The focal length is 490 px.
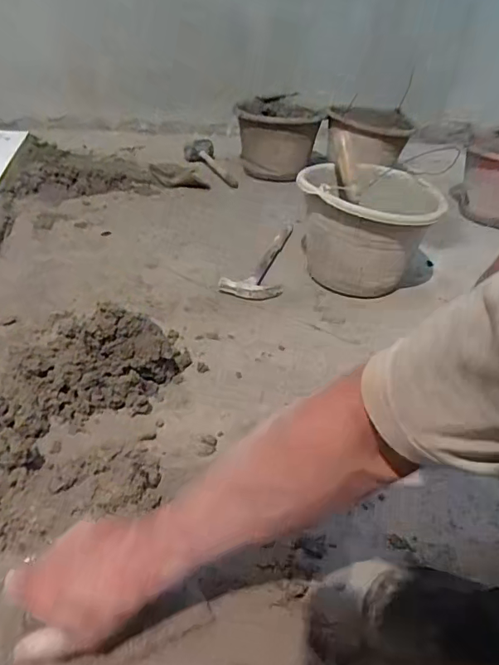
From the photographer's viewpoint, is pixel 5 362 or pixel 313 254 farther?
pixel 313 254

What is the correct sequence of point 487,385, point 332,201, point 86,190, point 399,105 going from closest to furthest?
point 487,385 < point 332,201 < point 86,190 < point 399,105

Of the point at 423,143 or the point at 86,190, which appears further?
the point at 423,143

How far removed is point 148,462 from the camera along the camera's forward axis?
0.618 metres

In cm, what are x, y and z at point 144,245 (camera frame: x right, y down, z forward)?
(-24.8, -20.6, 115.7)

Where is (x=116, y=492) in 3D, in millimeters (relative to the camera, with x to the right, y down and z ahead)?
(-144, 173, 530)

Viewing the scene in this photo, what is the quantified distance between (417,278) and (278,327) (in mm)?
425

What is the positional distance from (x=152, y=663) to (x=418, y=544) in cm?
32.1

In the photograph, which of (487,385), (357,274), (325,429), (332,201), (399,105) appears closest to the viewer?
(487,385)

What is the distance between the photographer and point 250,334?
2.827ft

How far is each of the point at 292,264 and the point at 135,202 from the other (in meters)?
0.513

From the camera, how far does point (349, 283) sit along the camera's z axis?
97.2cm

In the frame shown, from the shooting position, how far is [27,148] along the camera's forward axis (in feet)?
4.880

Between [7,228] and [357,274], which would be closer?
[357,274]

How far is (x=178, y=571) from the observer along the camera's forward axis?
1.144ft

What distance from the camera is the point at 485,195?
4.246ft

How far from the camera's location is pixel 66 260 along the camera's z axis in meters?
1.075

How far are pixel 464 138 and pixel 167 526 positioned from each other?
2388 millimetres

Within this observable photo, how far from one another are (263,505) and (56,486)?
0.968 feet

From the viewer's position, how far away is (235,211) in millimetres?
1335

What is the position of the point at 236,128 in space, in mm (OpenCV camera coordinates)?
(-50, -801, 1922)

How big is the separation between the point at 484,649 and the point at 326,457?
28.2 centimetres

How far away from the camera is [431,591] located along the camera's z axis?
18.99 inches
